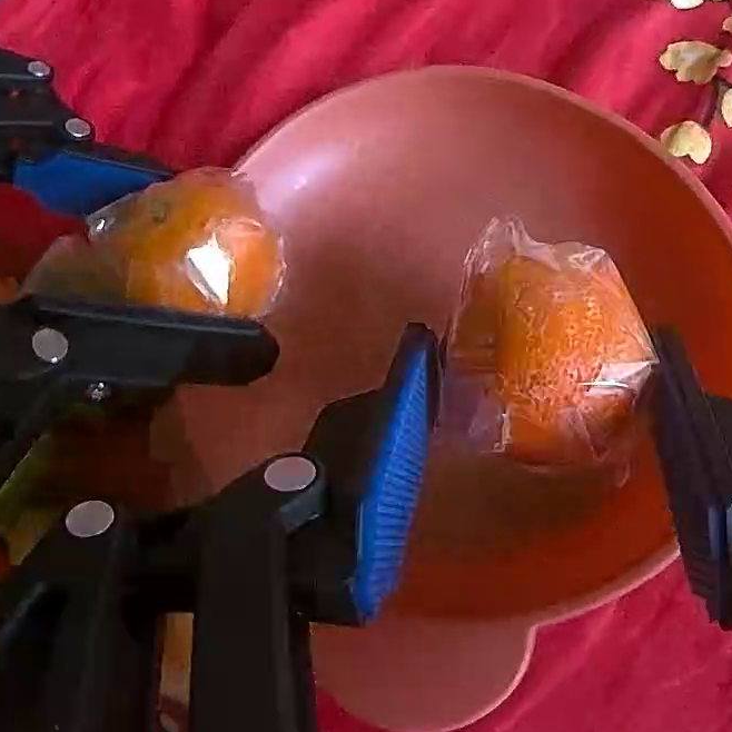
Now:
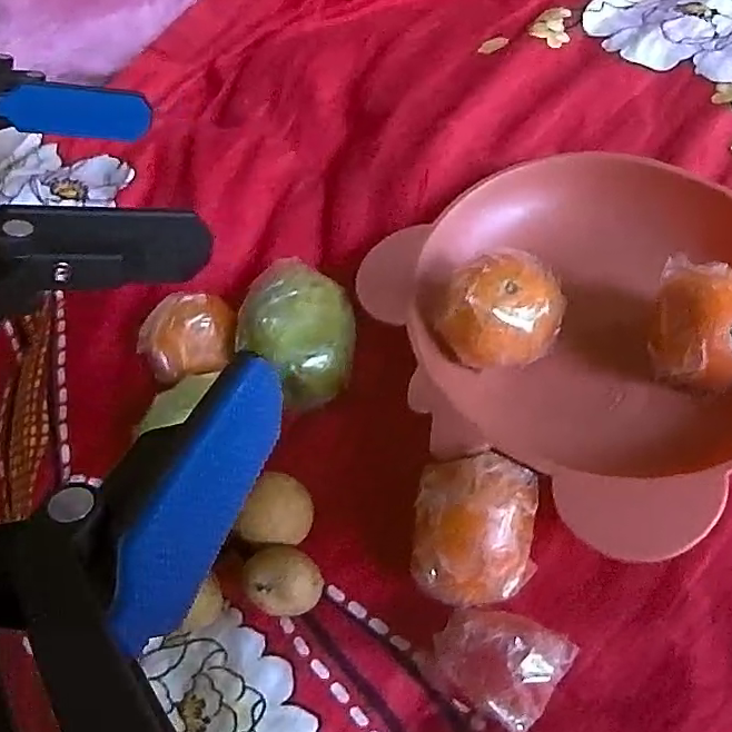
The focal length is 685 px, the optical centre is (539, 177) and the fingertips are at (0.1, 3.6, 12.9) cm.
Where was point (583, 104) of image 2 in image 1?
out of view
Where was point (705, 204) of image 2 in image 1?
[592, 144]
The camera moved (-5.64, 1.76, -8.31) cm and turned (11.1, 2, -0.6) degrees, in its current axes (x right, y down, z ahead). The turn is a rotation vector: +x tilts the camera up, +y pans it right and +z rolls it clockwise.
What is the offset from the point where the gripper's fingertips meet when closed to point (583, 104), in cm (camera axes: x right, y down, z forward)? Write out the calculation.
In image 1: out of view, so can't triangulate
Depth by eye ≈ 33.7 cm
Right of the camera = (x - centre x) × depth / focal length = (583 - 539) × 33.7 / 685 = 2.2 cm
Down from the camera = (y - centre y) × depth / focal length = (104 - 177) × 33.7 / 685 = -3.6 cm
Offset = (right, down, depth) - fingertips = (2.2, -3.6, 33.7) - (0.1, 3.6, 12.9) = (2.1, -7.2, 20.8) cm
Would the fingertips close on that exact spot? no
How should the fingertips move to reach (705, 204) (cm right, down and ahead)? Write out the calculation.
In image 1: (592, 144)
Lens distortion: small
With the camera's turn undone = (592, 144) rotated by (-11.1, -2, 0.6) degrees = (568, 278)
Shift in x = 568 - 705 = -137 px
Pixels from centre = 568 - 539 = 29 px
Depth = (focal length × move right - pixels from centre × move ahead) / shift = (685 × (-5.64) - 29 × (-8.31)) / (-137) = (-3863.4 - (-240.99)) / (-137) = -3622.41 / (-137) = 26.4 cm
Right of the camera = (x - centre x) × depth / focal length = (705 - 539) × 26.4 / 685 = 6.4 cm
Down from the camera = (y - centre y) × depth / focal length = (204 - 177) × 26.4 / 685 = 1.0 cm
Offset = (right, down, depth) - fingertips = (6.4, 1.0, 26.4) - (0.1, 3.6, 12.9) = (6.3, -2.6, 13.5) cm
Would the fingertips close on that exact spot? no
